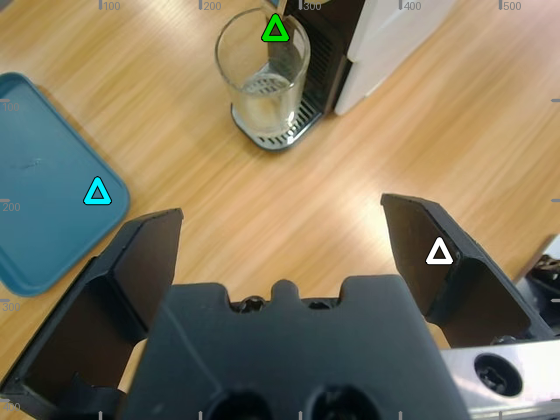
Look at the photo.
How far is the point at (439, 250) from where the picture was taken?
8.4 cm
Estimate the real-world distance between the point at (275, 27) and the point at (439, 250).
22.9 cm
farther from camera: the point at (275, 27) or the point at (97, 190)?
the point at (97, 190)
